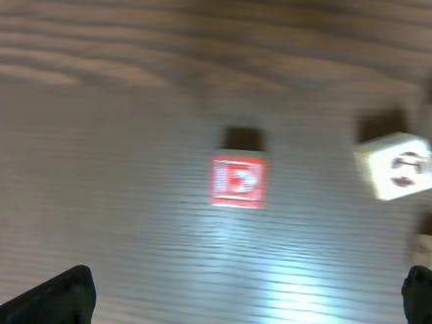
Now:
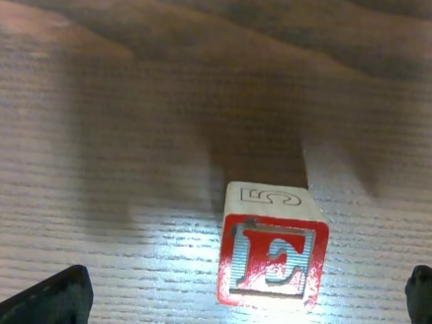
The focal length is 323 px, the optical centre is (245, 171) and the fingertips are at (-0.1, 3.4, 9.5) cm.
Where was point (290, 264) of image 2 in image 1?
[249, 183]
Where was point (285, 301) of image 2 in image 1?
[247, 204]
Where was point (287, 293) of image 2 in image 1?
[248, 200]
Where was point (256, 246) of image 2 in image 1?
[230, 174]
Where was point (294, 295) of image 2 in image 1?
[252, 201]
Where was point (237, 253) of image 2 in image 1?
[220, 178]
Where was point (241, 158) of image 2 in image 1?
[225, 136]
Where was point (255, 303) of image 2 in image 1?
[231, 203]
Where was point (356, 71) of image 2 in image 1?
[287, 87]
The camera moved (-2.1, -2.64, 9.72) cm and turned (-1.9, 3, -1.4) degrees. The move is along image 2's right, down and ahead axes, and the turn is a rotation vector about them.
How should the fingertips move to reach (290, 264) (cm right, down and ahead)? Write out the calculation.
Match in image 1: (249, 183)
Lens distortion: small
Without the rotation = (249, 183) rotated by (1.9, -3, 1.4) degrees = (232, 172)
Shift in y = 172 − 264 = -92 px
Pixels from centre = 172 − 171 = 1 px
Depth = (focal length × move down − pixels from centre × move ahead) / shift = (323 × (-2.64) − 1 × 9.72) / (-92) = (-852.72 − 9.72) / (-92) = -862.44 / (-92) = 9.4 cm
Right of the camera = (x − centre x) × depth / focal length = (290 − 245) × 9.4 / 323 = 1.3 cm
Down from the camera = (y − centre y) × depth / focal length = (264 − 171) × 9.4 / 323 = 2.7 cm
Offset = (right, down, depth) − fingertips = (1.3, 2.7, 9.4) − (-0.1, 3.4, 9.5) = (1.4, -0.7, -0.1) cm
Between the fingers? yes
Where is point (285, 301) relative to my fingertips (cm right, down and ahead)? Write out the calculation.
Match in image 1: (247, 204)
Lens distortion: small
Without the rotation = (247, 204) rotated by (1.9, -3, 1.4) degrees = (229, 193)
Shift in y = 193 − 301 = -108 px
Pixels from centre = 193 − 171 = 22 px
Depth = (focal length × move down − pixels from centre × move ahead) / shift = (323 × (-2.64) − 22 × 9.72) / (-108) = (-852.72 − 213.84) / (-108) = -1066.56 / (-108) = 9.9 cm
Right of the camera = (x − centre x) × depth / focal length = (285 − 245) × 9.9 / 323 = 1.2 cm
Down from the camera = (y − centre y) × depth / focal length = (301 − 171) × 9.9 / 323 = 4.0 cm
Offset = (right, down, depth) − fingertips = (1.2, 4.0, 9.9) − (-0.1, 3.4, 9.5) = (1.3, 0.6, 0.4) cm
Between the fingers? yes
